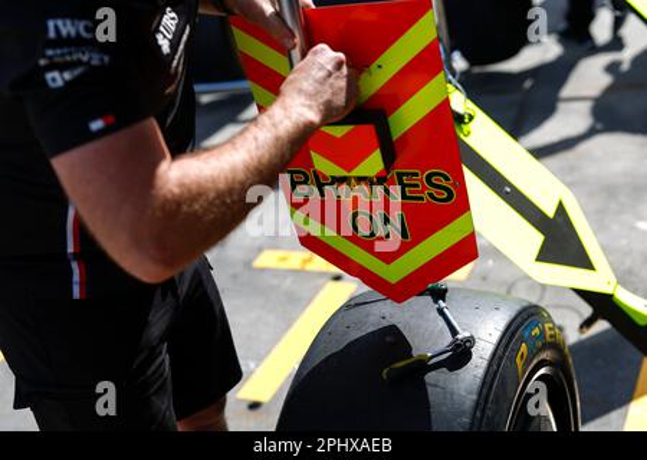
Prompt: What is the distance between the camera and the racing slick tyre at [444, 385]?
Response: Around 1686 millimeters

